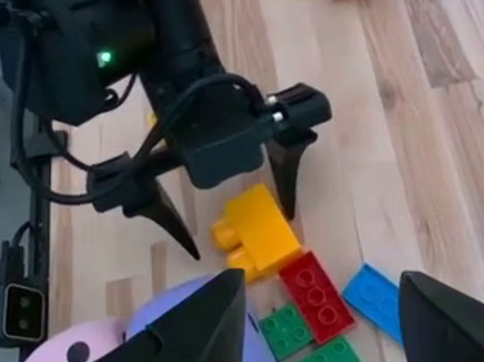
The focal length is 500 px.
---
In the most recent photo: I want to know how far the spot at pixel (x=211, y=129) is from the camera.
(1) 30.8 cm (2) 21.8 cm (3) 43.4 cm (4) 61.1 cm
1
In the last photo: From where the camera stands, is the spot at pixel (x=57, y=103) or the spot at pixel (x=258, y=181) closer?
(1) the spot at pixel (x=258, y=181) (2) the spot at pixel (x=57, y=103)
2
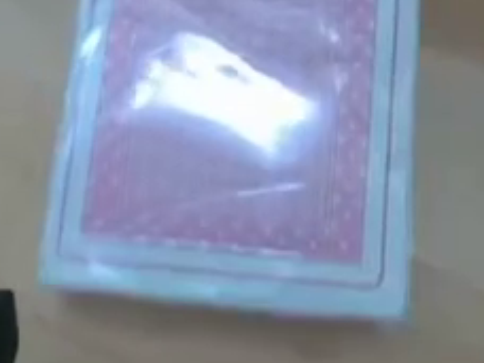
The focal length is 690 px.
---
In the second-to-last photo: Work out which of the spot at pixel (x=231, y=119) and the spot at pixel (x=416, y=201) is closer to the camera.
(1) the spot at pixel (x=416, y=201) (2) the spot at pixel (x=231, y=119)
2
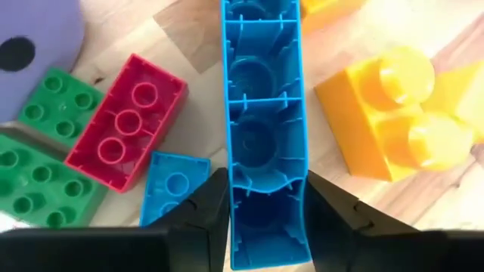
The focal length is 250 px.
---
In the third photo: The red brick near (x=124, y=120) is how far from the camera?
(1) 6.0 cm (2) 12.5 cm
2
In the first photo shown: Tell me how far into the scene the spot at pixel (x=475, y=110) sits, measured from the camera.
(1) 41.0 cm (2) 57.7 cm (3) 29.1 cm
1
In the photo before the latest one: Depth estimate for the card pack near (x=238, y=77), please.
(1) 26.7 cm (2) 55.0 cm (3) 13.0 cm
3
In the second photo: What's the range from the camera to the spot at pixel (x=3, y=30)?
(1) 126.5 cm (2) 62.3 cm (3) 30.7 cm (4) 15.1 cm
4
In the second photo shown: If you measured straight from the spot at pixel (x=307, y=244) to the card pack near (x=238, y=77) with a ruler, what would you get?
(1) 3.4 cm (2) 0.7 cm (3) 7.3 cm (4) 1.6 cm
1
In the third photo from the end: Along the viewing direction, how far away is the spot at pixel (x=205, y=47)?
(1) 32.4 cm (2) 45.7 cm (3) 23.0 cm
1
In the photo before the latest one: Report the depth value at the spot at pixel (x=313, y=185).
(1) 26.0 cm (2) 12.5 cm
2
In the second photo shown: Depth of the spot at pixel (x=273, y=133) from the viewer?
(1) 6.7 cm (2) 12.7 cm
2
